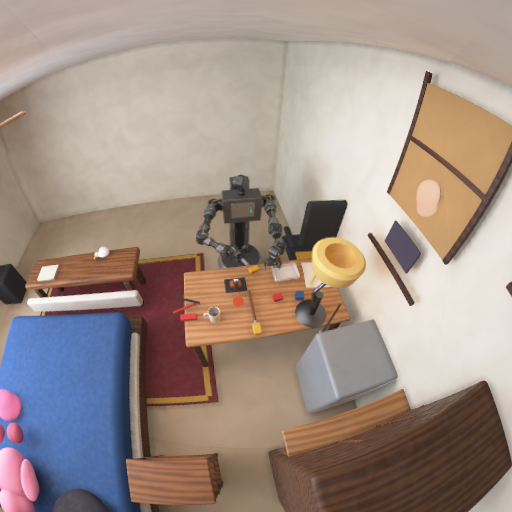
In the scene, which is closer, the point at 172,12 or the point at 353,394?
the point at 172,12

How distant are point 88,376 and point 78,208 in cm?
345.2

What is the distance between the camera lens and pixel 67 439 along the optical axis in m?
1.11

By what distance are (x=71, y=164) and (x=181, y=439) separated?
164.51 inches

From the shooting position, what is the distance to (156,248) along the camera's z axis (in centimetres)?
325.6

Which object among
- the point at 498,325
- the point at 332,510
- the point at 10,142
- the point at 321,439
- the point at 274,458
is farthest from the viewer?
the point at 10,142

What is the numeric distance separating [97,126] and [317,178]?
3232mm

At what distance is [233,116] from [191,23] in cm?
241.2

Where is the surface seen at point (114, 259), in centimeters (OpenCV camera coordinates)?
(-149.9, 3.7, 229.8)

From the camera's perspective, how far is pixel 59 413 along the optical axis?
1.23 meters

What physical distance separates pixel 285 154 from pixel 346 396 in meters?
3.18

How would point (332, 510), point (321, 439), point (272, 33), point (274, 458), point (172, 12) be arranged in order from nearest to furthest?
point (332, 510), point (172, 12), point (321, 439), point (274, 458), point (272, 33)

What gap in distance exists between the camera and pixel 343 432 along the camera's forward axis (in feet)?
3.80

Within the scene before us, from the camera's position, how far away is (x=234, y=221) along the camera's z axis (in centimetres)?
229.8

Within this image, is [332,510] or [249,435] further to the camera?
[249,435]

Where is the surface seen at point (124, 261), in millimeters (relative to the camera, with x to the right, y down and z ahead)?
(-1363, 57, 2288)

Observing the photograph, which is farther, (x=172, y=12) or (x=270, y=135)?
(x=270, y=135)

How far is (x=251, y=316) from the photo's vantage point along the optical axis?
185.1 centimetres

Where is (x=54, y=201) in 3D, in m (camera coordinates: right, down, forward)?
(-3.754, -1.015, 3.398)

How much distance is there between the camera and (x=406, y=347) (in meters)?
1.34

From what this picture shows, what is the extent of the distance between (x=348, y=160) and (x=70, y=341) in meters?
2.92

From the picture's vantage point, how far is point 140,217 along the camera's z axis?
12.153ft

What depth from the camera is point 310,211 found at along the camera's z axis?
195.0cm
